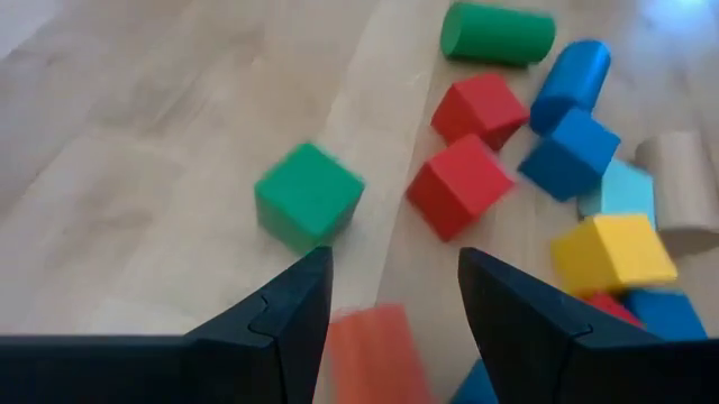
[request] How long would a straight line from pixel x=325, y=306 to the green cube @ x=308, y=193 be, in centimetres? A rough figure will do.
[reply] 5 centimetres
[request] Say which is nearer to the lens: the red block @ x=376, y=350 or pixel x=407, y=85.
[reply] the red block @ x=376, y=350
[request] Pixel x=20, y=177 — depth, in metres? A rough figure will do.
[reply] 0.14 metres
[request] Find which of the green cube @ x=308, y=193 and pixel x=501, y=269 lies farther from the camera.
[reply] the green cube @ x=308, y=193
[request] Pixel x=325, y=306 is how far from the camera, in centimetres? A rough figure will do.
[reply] 9 centimetres
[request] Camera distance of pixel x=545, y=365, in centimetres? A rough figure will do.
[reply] 6 centimetres
